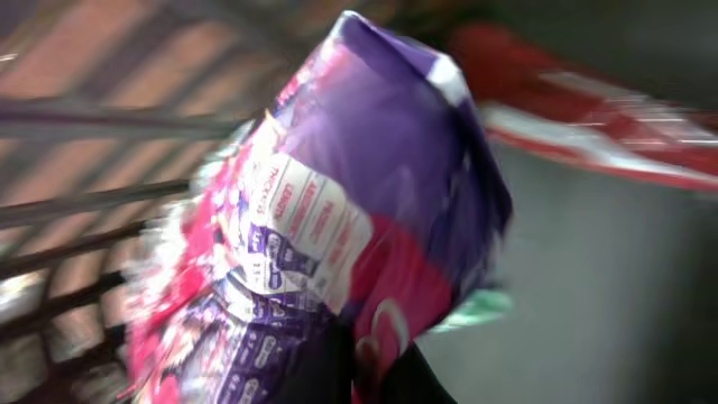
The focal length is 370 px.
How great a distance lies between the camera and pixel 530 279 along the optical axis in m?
0.19

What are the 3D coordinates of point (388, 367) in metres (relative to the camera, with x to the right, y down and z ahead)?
(0.005, 0.030, 0.066)

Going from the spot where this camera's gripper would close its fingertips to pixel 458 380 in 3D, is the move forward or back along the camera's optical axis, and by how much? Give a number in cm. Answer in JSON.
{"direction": "forward", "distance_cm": 11.6}

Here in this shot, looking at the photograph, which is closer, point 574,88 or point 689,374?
point 574,88

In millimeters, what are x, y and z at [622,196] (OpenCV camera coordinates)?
(128, -3, 178)

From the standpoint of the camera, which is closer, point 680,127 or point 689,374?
point 680,127

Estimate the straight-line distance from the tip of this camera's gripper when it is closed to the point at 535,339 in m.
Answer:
0.15

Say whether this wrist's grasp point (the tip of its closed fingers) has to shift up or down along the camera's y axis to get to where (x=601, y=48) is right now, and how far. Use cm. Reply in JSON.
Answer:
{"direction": "up", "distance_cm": 10.3}

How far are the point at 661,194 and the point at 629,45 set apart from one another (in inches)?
2.86

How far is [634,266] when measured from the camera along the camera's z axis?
7.26 inches

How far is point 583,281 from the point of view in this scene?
0.621 feet

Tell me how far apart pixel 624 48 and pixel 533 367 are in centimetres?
16.9

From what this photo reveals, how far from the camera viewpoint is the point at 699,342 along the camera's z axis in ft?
0.62

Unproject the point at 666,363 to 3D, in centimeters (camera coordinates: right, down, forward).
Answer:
(16.3, 8.6, 19.4)

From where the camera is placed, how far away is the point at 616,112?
0.531ft

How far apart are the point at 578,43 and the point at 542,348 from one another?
15.8cm

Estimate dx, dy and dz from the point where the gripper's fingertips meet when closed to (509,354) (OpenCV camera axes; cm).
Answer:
(8.4, 5.2, 10.9)

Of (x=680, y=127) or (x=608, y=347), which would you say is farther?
(x=608, y=347)

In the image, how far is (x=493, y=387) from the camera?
0.688 feet

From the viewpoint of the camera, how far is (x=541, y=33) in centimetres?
16.5

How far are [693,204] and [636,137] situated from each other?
51 mm

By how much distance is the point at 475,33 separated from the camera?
0.558ft

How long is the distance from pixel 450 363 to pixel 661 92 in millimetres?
173

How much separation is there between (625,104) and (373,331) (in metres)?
0.16

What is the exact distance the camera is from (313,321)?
2.95 inches
